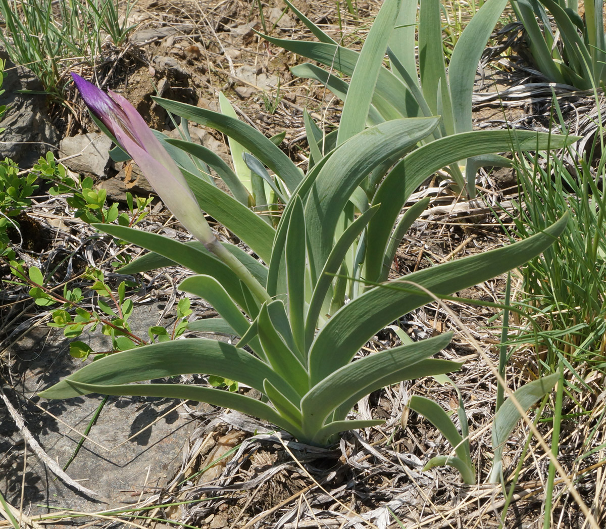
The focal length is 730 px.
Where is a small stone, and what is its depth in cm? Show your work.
Position in the image: (87, 153)
Edge pixels: (59, 148), (109, 156)
Span in pixels = √((109 − 59)² + (156 − 148)²) = 51 px
Physical span ≈ 4.7 cm
Depth = focal length × physical span ÷ span in pixels = 730 × 4.7 ÷ 51 = 67.3 cm
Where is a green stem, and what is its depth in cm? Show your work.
Position in the image: (239, 270)
Edge pixels: (211, 242), (269, 301)
Span in pixels = √((269 − 211)² + (301 − 242)²) = 83 px
Physical span ≈ 4.3 cm
Depth = focal length × physical span ÷ span in pixels = 730 × 4.3 ÷ 83 = 37.8 cm
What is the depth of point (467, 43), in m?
0.550
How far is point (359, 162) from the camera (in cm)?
40.1
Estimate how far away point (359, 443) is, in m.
0.445
